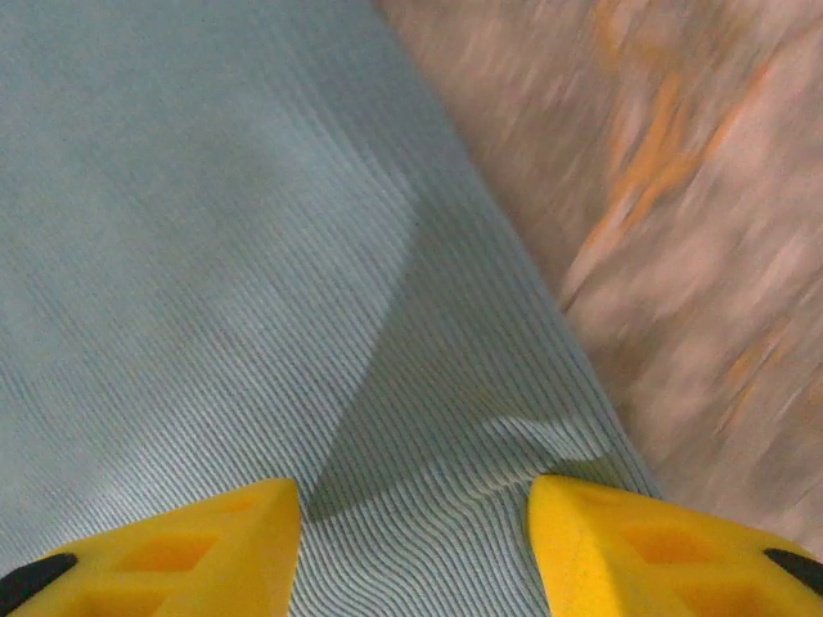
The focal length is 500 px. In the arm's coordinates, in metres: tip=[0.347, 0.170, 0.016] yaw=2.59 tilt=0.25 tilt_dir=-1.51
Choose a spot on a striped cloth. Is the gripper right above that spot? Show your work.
Striped cloth: pixel (266, 275)
Spot straight below the gripper: (418, 499)
Gap right in the picture ≈ -0.026 m
Gap up in the picture ≈ 0.043 m
Picture right, in the arm's axes = (cos(yaw), sin(yaw)) = (cos(2.59), sin(2.59)) = (-0.852, 0.524)
Picture up, in the arm's axes = (-sin(yaw), cos(yaw)) = (-0.524, -0.852)
Move = gap right × picture right + gap up × picture up = -0.026 × (-0.852, 0.524) + 0.043 × (-0.524, -0.852) = (0.000, -0.050) m
Target = tip + move = (0.347, 0.170) + (0.000, -0.050) = (0.347, 0.120) m
Length of the move = √(0.000² + (-0.050)²) = 0.050 m
Lined up (within 0.02 m)? 0.050 ≥ 0.02, so no
